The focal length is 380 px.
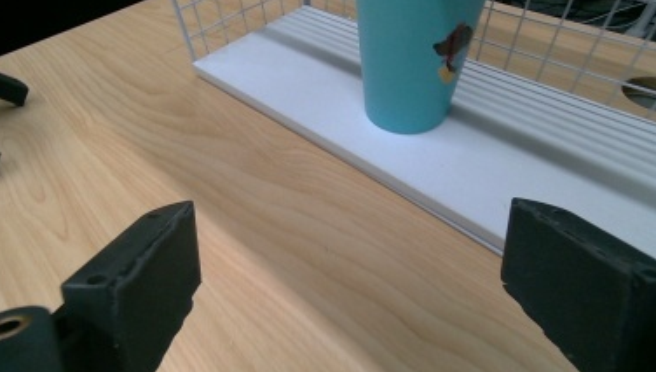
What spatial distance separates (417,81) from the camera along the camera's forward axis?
24.6 centimetres

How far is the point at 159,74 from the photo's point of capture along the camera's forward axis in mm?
367

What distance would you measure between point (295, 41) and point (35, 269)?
0.29 metres

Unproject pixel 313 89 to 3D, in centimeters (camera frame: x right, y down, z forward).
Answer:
(-1.3, -8.2, 32.6)

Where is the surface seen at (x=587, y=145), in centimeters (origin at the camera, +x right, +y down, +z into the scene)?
(18.1, -2.8, 26.8)

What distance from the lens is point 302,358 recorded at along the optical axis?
0.19m

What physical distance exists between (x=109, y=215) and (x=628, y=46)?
465 mm

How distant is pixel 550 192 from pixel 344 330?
0.16 m

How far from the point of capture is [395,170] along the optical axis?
10.11 inches

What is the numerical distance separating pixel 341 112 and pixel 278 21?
6.98 inches

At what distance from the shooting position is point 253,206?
251mm

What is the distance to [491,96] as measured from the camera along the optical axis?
0.31 m

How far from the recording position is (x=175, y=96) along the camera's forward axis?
341 millimetres

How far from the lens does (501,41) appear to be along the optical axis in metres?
0.38

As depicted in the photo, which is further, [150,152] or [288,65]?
[288,65]

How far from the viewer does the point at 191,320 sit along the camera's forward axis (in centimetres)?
20.1

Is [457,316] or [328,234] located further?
[328,234]

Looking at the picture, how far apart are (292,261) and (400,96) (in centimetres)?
13.0

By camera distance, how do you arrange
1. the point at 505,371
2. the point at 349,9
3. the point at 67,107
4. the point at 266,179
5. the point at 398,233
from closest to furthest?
the point at 505,371 → the point at 398,233 → the point at 266,179 → the point at 67,107 → the point at 349,9

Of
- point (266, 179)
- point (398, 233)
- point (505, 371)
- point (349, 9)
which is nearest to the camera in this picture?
point (505, 371)

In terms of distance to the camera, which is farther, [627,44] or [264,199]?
[627,44]

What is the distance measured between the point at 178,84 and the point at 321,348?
27.8 centimetres

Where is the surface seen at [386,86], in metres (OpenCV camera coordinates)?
(0.039, -0.067, 0.256)
